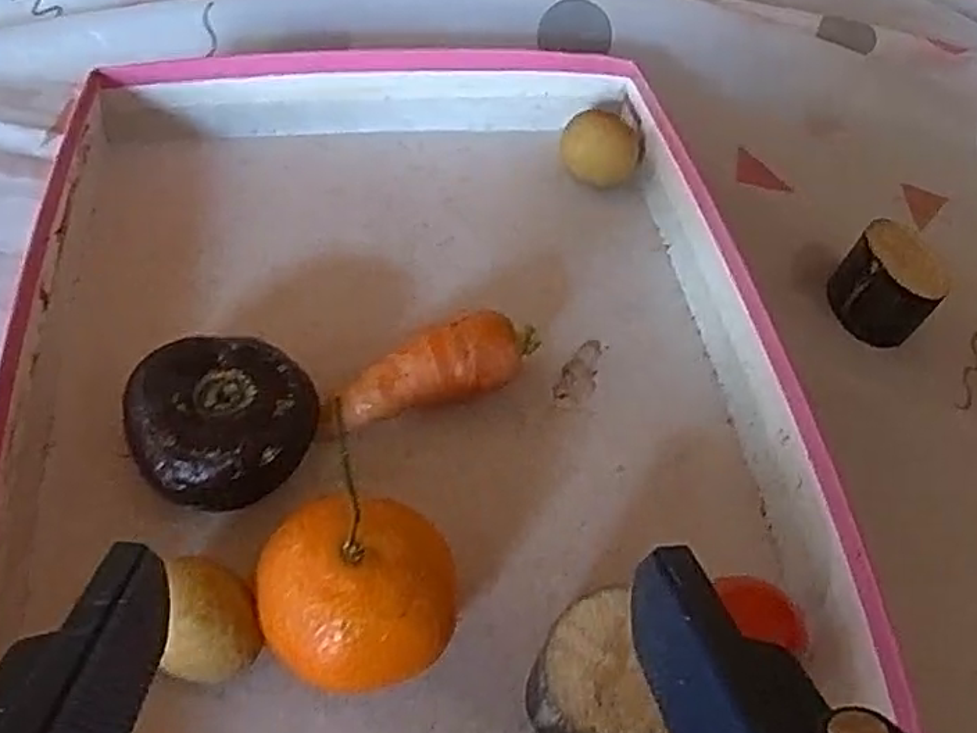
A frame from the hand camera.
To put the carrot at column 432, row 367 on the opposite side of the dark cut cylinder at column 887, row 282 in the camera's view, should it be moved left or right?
right
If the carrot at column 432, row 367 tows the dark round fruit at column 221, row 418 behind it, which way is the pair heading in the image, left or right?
right
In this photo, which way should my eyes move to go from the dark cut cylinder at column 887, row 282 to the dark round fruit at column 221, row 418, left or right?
left
